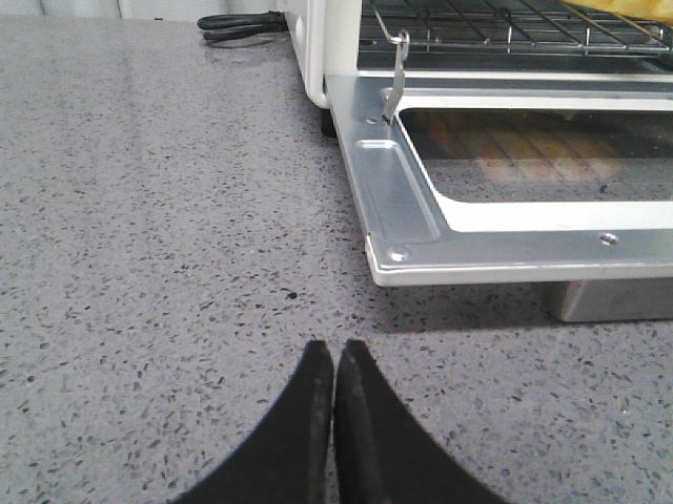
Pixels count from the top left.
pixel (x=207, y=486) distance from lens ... 6.3cm
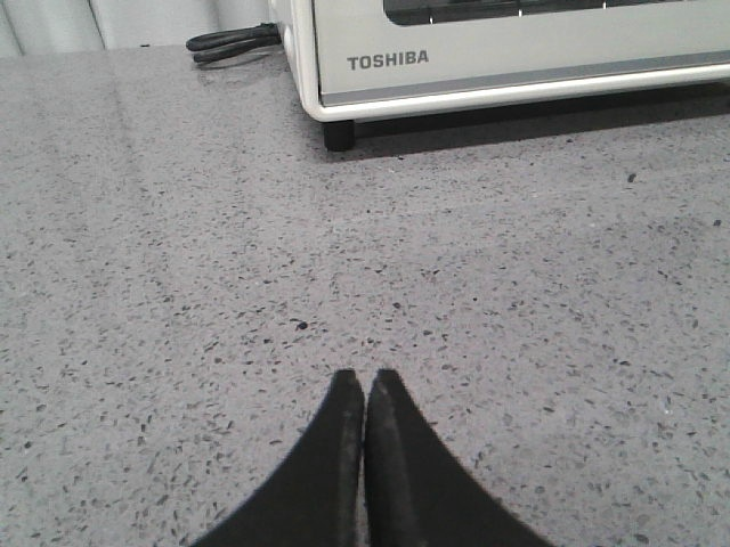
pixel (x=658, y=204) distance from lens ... 24.3cm
